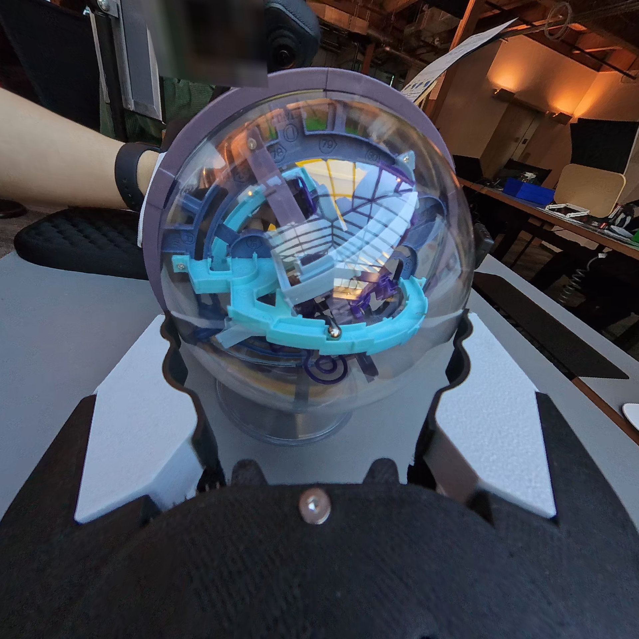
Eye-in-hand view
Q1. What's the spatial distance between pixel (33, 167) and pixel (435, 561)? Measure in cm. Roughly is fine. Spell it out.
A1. Thirty-eight centimetres

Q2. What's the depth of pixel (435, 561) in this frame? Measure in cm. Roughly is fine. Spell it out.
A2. Four centimetres

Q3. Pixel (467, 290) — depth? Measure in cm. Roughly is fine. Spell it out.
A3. Twelve centimetres

